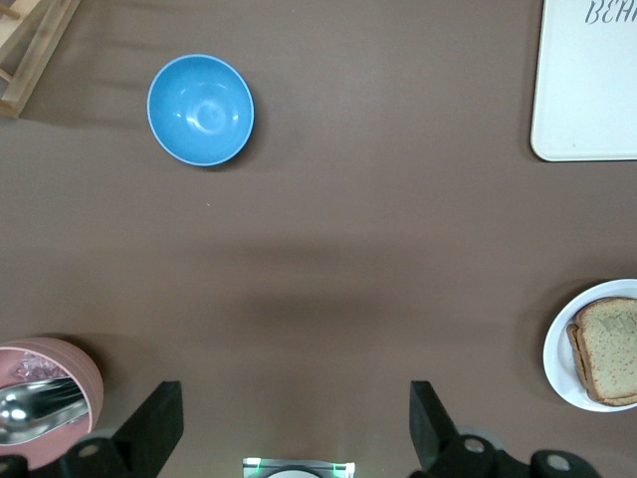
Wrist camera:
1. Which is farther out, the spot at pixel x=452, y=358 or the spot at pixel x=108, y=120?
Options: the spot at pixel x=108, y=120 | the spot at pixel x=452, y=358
the spot at pixel x=452, y=358
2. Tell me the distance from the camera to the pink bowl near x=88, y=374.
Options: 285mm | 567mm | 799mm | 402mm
567mm
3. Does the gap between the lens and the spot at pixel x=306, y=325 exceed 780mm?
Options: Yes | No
No
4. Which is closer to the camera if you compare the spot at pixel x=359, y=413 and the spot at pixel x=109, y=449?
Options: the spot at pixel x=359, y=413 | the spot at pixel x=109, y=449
the spot at pixel x=109, y=449
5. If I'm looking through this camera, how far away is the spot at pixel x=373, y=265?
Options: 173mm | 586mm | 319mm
586mm
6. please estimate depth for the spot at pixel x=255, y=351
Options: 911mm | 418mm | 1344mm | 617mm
617mm
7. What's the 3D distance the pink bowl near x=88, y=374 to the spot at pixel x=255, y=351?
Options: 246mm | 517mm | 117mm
246mm
